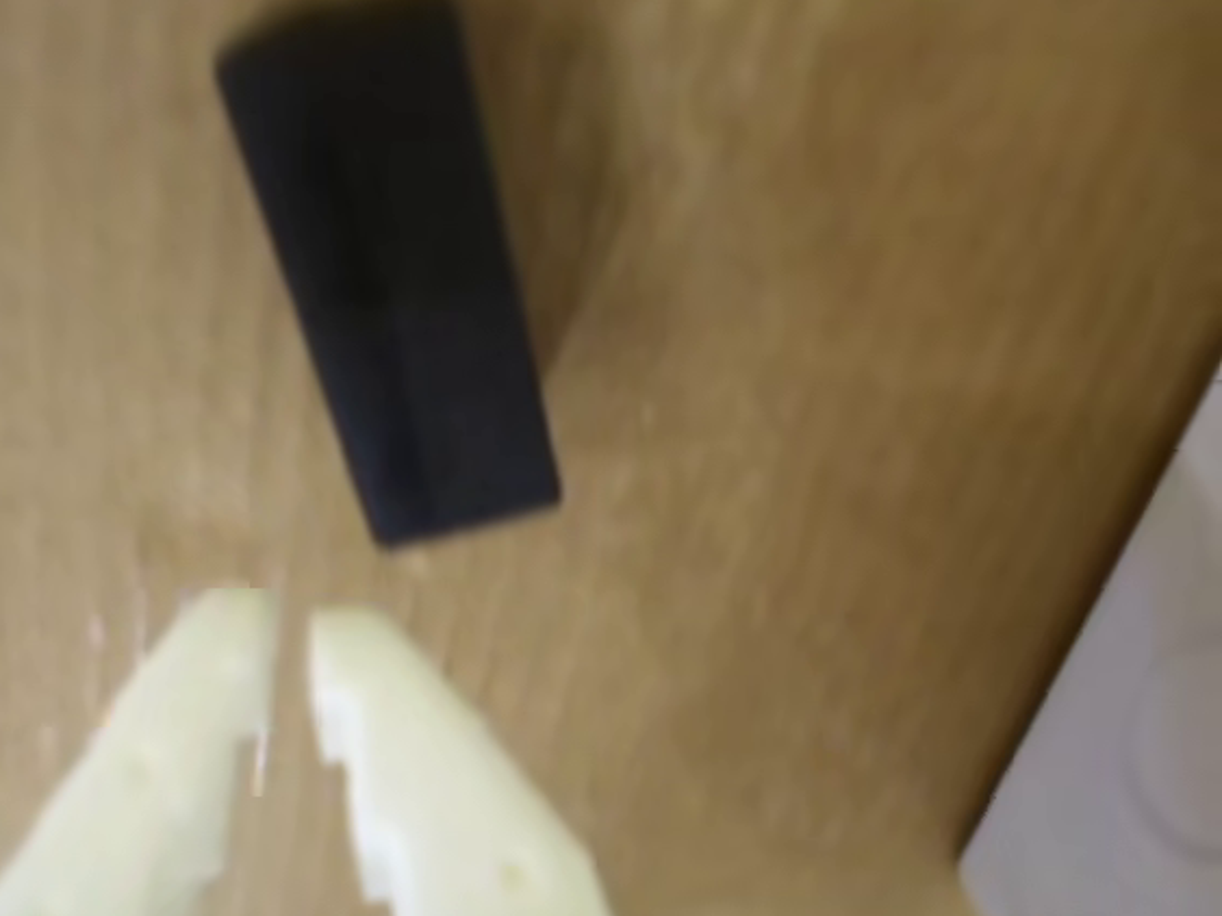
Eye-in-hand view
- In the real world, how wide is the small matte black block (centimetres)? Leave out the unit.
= 1.5
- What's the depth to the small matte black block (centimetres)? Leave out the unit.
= 11.7
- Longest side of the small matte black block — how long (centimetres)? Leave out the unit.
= 4.0
